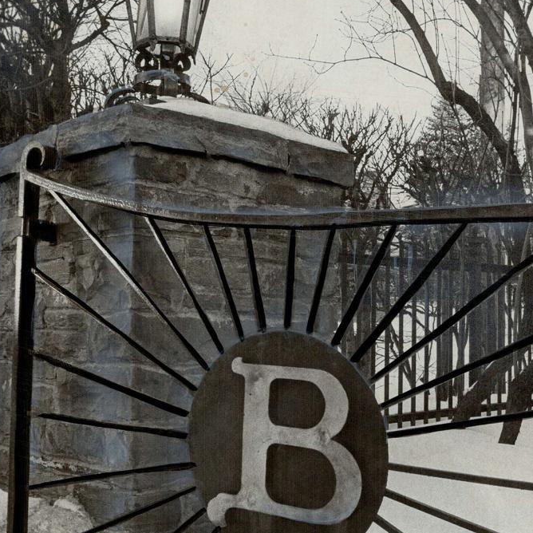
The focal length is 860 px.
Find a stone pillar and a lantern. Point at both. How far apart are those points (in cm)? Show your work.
Stone pillar: at (77, 265), depth ≈ 252.2 cm
Lantern: at (165, 0), depth ≈ 264.8 cm
Offset across the image ≈ 85.1 cm
Depth offset = 264.8 − 252.2 = 12.6 cm
Total distance = √(offset across the image² + depth offset²) = √(85.1² + 12.6²) = 86.0 cm
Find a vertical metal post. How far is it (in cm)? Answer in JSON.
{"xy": [23, 357], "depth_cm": 227.4}
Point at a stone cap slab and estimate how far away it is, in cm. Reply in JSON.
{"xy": [186, 140], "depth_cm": 239.8}
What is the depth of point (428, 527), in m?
2.175
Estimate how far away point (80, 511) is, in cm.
244.4
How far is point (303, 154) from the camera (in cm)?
261.0
